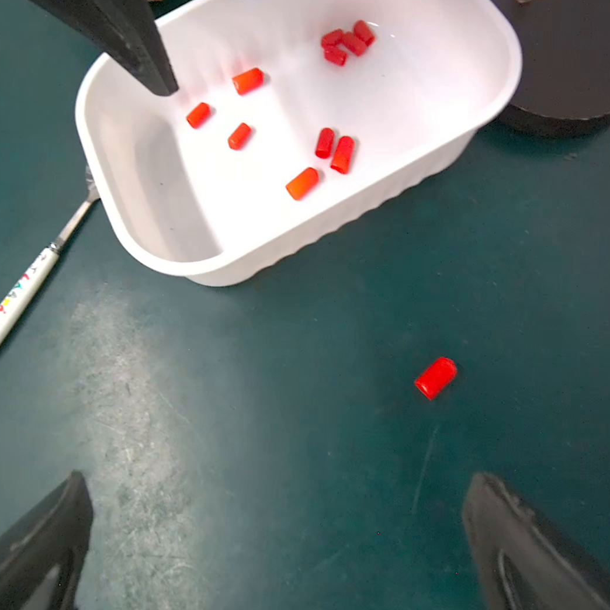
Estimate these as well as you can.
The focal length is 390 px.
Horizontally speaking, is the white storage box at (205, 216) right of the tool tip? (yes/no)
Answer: No
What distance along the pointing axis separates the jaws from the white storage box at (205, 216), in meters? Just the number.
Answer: 0.215
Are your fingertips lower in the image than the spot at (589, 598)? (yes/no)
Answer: No
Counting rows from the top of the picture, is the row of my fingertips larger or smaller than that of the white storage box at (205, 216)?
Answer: Larger
